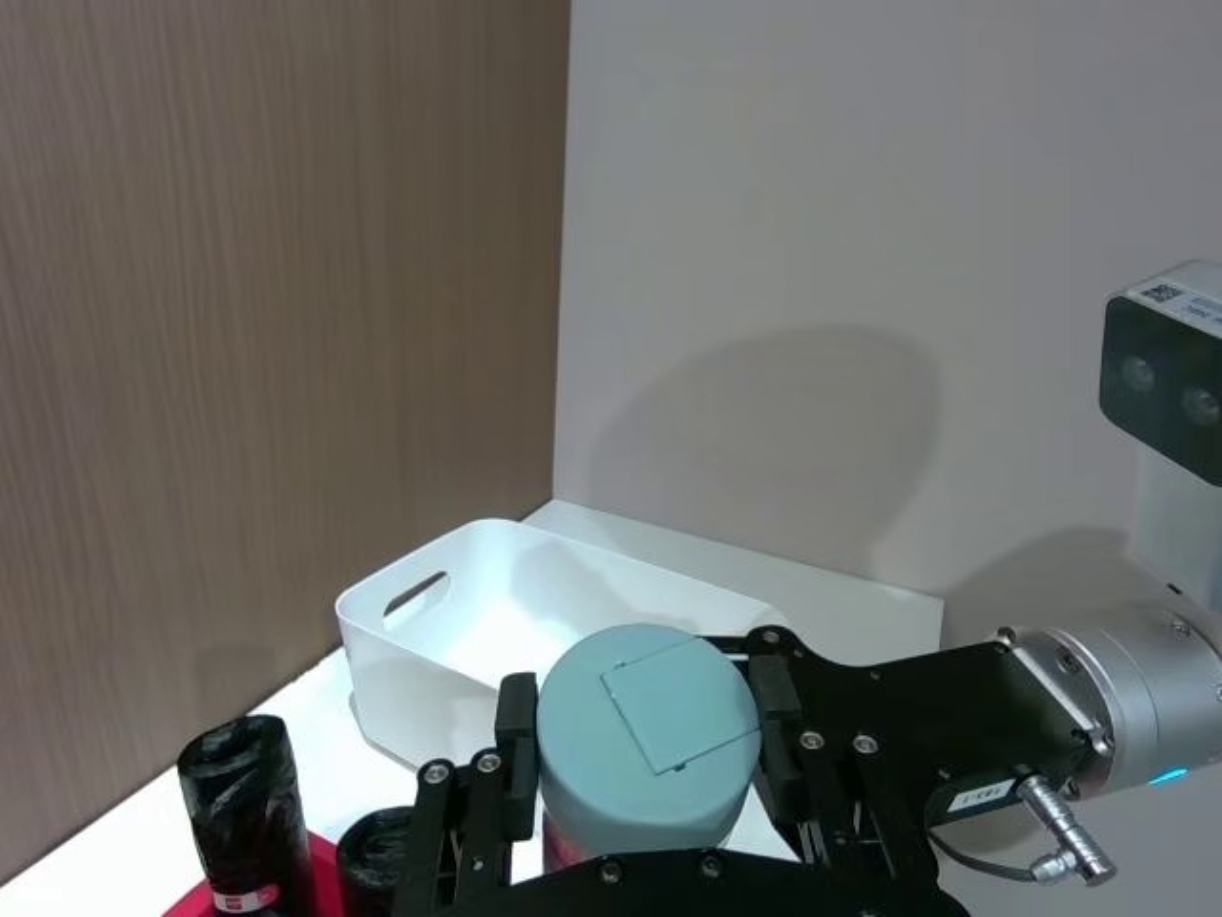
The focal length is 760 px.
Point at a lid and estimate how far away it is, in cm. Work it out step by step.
Pixel: (646, 715)
Edges: (540, 744), (757, 730)
Apparent span = √((757 − 540)² + (744 − 730)²) = 217 px
Actual span ≈ 4.8 cm
Distance = focal length × actual span / apparent span = 760 × 4.8 / 217 = 16.8 cm
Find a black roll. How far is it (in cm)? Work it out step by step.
Pixel: (239, 768)
Edges: (194, 830), (301, 812)
Apparent span = √((301 − 194)² + (830 − 812)²) = 109 px
Actual span ≈ 4.7 cm
Distance = focal length × actual span / apparent span = 760 × 4.7 / 109 = 32.8 cm
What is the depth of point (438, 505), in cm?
77.7
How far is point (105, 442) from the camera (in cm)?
45.2
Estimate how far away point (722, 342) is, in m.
0.829
